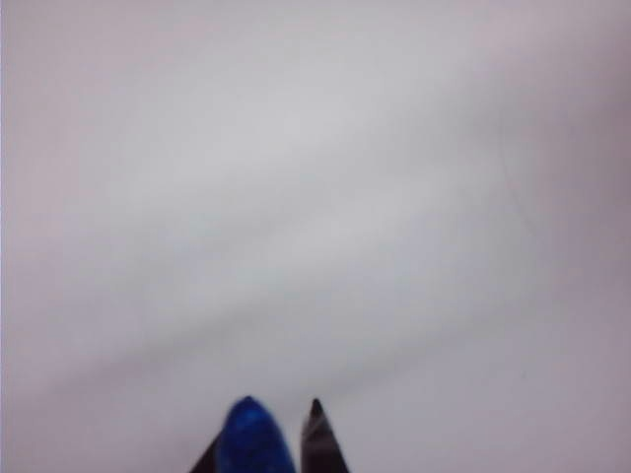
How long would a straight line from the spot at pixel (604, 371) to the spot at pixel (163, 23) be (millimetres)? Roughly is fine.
about 319 millimeters

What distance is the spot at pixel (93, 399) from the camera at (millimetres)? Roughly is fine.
about 241 millimeters

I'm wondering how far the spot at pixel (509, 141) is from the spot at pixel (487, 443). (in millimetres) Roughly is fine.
about 174 millimeters

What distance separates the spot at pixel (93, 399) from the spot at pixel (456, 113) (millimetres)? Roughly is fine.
about 256 millimeters

